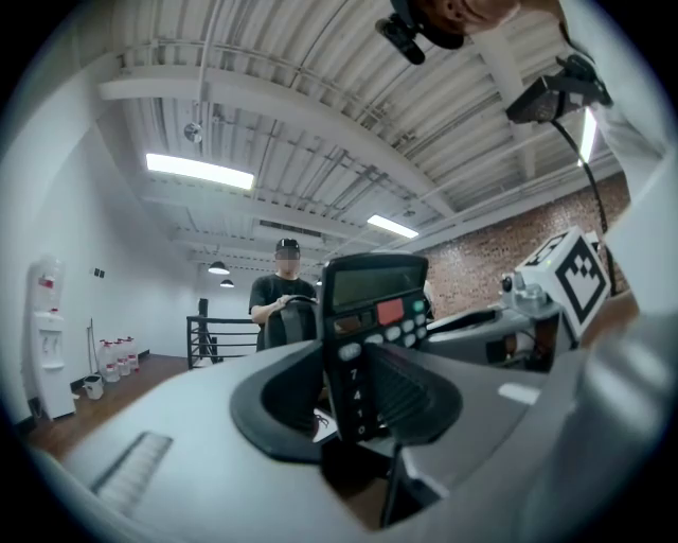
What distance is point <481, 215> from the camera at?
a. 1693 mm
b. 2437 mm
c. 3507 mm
b. 2437 mm
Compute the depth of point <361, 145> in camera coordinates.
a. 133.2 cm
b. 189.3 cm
a. 133.2 cm
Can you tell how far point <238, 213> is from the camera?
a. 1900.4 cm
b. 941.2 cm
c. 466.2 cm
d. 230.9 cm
d. 230.9 cm
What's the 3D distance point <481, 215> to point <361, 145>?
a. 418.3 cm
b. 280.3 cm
b. 280.3 cm
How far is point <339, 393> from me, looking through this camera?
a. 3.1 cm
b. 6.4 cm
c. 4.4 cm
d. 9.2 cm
d. 9.2 cm
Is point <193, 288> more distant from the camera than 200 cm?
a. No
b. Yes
b. Yes
